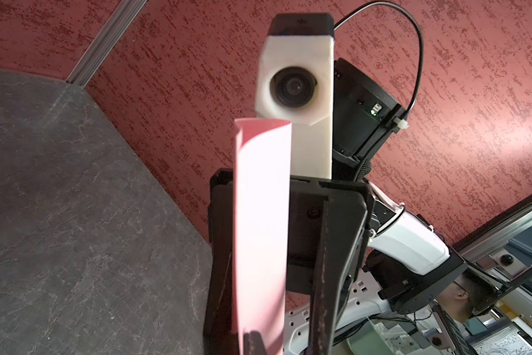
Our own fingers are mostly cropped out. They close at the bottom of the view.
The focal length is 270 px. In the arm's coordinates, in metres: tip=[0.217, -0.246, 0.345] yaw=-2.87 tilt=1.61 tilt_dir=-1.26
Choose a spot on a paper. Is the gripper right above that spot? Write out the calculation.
Paper: at (260, 219)
Where the gripper would land: (243, 344)
Error right in the picture ≈ -0.028 m, ignoring height (the point only appears right of the landing spot because of the viewpoint)
Error up in the picture ≈ 0.006 m
Picture right, in the arm's axes = (cos(yaw), sin(yaw)) = (cos(-2.87), sin(-2.87)) = (-0.963, -0.268)
Picture up, in the arm's axes = (-sin(yaw), cos(yaw)) = (0.268, -0.963)
Move = error right × picture right + error up × picture up = -0.028 × (-0.963, -0.268) + 0.006 × (0.268, -0.963) = (0.029, 0.002) m
New position = tip + move = (0.217, -0.246) + (0.029, 0.002) = (0.246, -0.244) m
Distance to move = √(0.029² + 0.002²) = 0.029 m
Lined up (within 0.02 m)? 0.029 ≥ 0.02, so no
